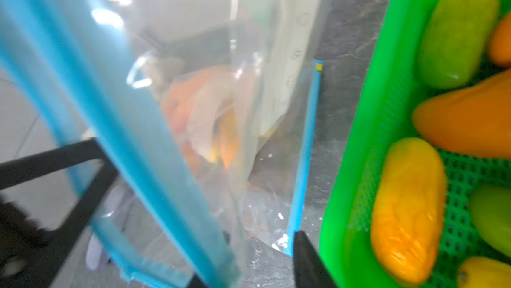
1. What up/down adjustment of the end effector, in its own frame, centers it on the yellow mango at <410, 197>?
Down 4.1 centimetres.
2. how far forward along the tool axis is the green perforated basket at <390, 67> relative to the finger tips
Approx. 12.7 centimetres.
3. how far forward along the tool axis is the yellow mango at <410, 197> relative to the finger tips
Approx. 6.7 centimetres.
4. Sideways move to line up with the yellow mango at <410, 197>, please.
Right 12.5 centimetres.
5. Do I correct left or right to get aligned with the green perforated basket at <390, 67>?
Right.
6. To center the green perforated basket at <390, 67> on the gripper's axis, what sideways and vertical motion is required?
Right 11.7 centimetres, up 4.9 centimetres.
